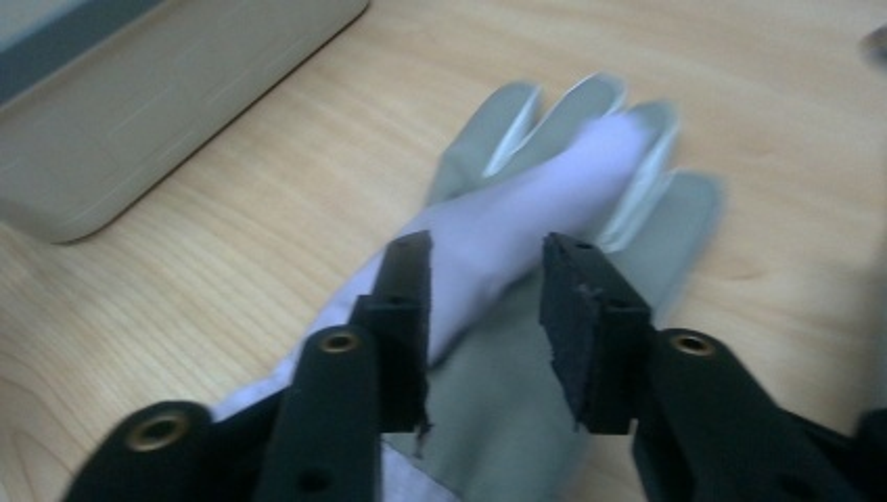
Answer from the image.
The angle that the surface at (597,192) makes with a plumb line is 47 deg.
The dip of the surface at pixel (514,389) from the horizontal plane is 13 deg.
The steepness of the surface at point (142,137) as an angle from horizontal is 85 deg.
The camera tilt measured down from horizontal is 59 deg.
